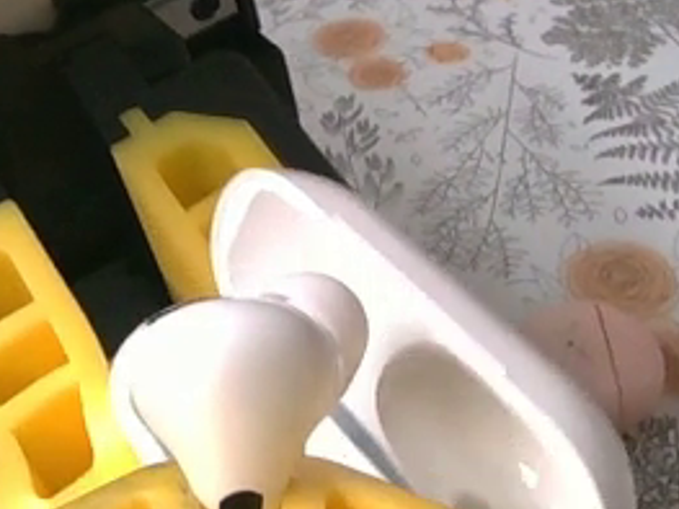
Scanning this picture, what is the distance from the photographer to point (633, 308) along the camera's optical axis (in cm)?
38.0

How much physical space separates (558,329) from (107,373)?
0.789 ft

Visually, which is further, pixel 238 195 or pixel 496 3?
pixel 496 3

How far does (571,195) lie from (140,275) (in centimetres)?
28.2

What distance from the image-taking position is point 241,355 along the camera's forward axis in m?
0.08

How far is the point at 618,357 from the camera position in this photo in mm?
336

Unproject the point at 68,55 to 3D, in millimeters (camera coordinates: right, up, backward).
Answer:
(-43, 31, -155)

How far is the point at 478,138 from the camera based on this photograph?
1.511 feet

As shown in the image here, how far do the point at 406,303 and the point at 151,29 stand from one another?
7.5 centimetres

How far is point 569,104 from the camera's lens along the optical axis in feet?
1.56

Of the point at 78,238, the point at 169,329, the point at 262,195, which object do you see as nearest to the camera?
the point at 169,329

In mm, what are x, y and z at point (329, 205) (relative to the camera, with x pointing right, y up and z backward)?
(-1, 6, -115)

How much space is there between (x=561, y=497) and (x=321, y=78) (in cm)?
42.9

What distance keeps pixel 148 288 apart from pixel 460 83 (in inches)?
13.38

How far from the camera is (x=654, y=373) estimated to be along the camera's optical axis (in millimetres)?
335

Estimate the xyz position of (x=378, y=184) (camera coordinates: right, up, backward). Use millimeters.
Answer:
(16, 31, -444)

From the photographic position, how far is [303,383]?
0.08m

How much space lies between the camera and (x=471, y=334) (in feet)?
0.34

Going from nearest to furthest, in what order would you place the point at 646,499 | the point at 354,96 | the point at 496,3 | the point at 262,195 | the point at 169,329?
the point at 169,329 → the point at 262,195 → the point at 646,499 → the point at 354,96 → the point at 496,3

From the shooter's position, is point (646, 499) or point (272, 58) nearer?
point (272, 58)

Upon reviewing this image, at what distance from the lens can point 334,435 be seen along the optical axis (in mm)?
116

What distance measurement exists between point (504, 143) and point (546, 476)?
1.214ft

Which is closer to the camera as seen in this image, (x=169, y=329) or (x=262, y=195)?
(x=169, y=329)
